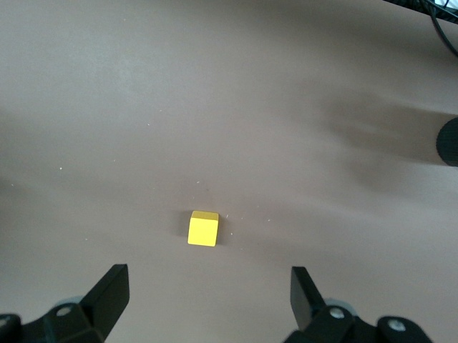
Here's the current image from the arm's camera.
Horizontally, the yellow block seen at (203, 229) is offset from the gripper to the left.
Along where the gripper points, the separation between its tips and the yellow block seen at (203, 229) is 12.8 in.
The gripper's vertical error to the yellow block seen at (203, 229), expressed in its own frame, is 3.1 in down.
